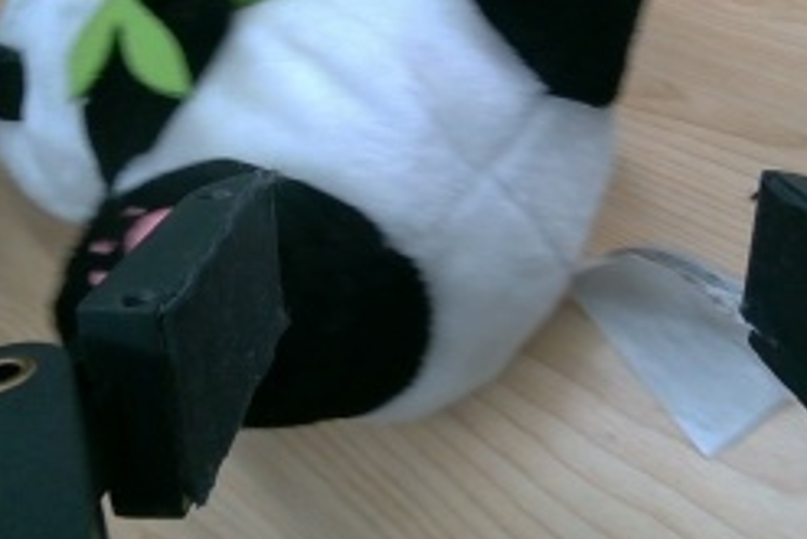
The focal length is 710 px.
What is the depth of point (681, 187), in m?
0.239
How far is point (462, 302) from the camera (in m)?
0.168
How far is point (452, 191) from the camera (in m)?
0.160
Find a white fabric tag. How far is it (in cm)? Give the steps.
Pixel: (661, 302)
Endpoints: (623, 249), (764, 421)
Apparent span = sqrt((764 - 623)**2 + (421 - 249)**2) = 222 px
Actual span ~ 6.4 cm
Depth = focal length * actual span / apparent span = 710 * 6.4 / 222 = 20.5 cm
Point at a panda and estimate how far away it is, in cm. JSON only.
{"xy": [406, 83], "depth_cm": 15.7}
